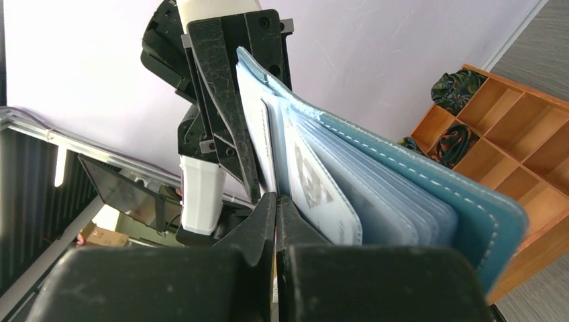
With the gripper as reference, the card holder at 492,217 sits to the right.
